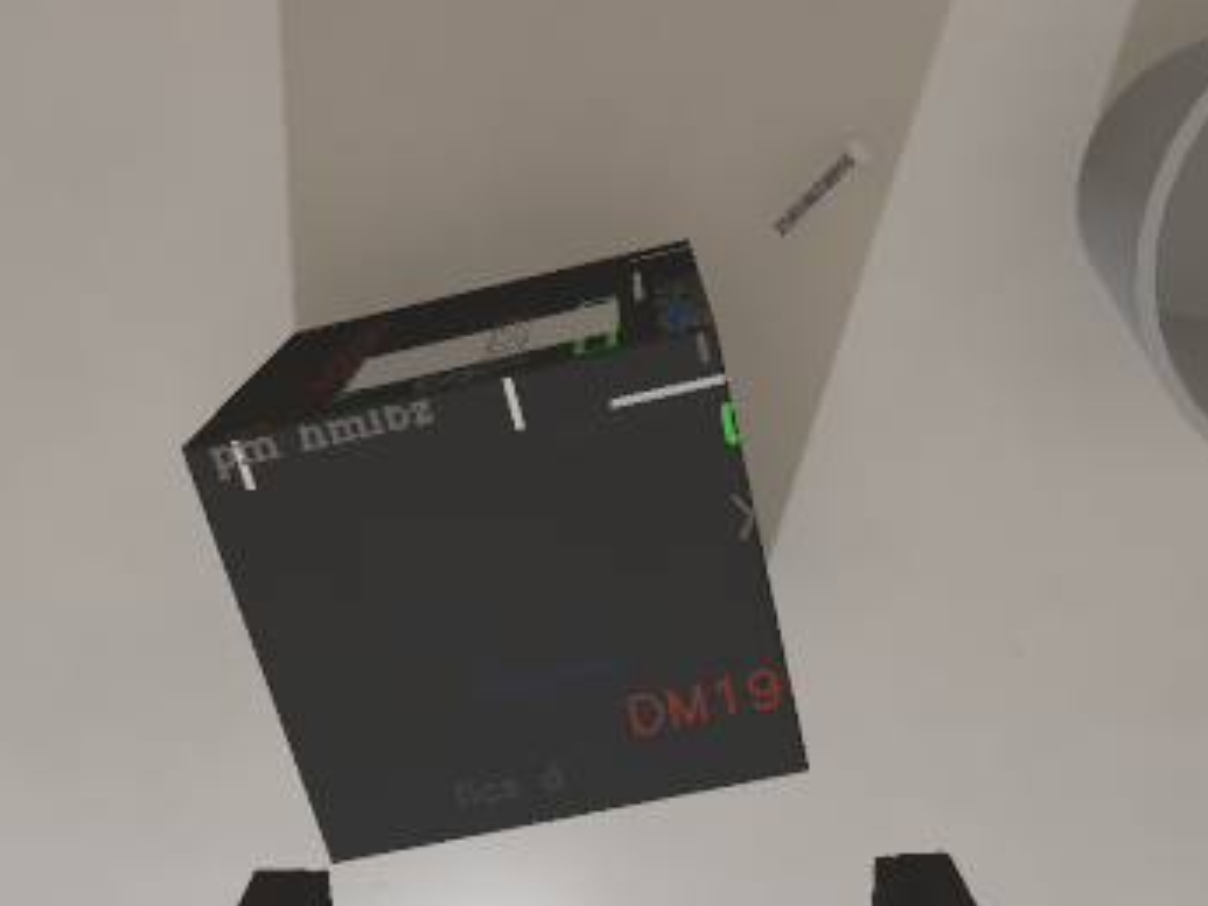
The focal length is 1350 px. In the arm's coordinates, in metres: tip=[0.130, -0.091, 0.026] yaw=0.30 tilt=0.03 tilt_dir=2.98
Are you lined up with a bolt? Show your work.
Bolt: pixel (828, 180)
Going straight down, the gripper lands at: (606, 613)
Error right in the picture ~ 0.048 m
Error up in the picture ~ 0.065 m
Picture right, in the arm's axes = (cos(yaw), sin(yaw)) = (cos(0.30), sin(0.30)) = (0.955, 0.296)
Picture up, in the arm's axes = (-sin(yaw), cos(yaw)) = (-0.296, 0.955)
Move = error right * picture right + error up * picture up = 0.048 * (0.955, 0.296) + 0.065 * (-0.296, 0.955) = (0.027, 0.076) m
Target = tip + move = (0.130, -0.091) + (0.027, 0.076) = (0.157, -0.015) m
Distance to move = sqrt(0.027**2 + 0.076**2) = 0.081 m
Lined up (within 0.02 m)? 0.081 >= 0.02, so no
